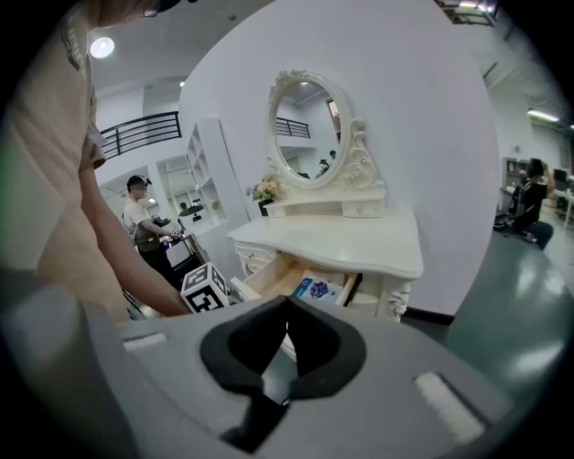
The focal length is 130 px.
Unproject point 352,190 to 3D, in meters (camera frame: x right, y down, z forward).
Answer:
(0.329, -0.180, 0.640)

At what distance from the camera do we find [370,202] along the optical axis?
1.638ft

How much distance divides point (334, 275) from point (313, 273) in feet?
0.26

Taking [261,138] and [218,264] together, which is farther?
[218,264]

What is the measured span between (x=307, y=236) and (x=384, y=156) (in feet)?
1.69

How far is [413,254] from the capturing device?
0.877ft

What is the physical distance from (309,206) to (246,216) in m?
1.05

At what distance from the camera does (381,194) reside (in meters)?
0.50

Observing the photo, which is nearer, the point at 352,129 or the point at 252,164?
the point at 352,129

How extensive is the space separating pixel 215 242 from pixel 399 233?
153.3cm

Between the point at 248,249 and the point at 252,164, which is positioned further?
the point at 252,164

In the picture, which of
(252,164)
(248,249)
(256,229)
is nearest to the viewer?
(248,249)

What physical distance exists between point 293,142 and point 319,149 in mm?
197

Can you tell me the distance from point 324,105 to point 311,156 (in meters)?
0.29

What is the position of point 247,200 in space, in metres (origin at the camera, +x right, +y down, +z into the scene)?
(-0.444, -0.287, 1.469)

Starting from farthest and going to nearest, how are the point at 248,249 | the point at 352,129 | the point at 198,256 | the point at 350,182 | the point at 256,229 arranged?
the point at 198,256 > the point at 256,229 > the point at 248,249 > the point at 350,182 > the point at 352,129

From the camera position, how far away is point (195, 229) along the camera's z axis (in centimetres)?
169.2

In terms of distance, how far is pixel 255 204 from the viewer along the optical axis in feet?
4.60

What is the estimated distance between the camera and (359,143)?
0.53m

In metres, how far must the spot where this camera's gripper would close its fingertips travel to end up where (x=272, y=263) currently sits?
0.48

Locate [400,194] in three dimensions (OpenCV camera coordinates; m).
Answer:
(0.529, -0.151, 0.526)

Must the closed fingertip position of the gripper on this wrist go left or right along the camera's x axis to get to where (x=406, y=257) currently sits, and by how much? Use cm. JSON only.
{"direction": "right", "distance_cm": 29.8}

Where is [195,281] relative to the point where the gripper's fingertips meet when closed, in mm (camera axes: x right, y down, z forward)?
(-163, 51, 108)

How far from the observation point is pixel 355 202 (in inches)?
21.19

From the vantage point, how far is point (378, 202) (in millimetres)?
484

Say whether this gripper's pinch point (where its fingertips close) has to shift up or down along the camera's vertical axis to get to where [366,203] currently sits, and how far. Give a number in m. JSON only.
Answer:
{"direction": "up", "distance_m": 0.144}

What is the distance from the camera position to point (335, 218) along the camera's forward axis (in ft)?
2.09
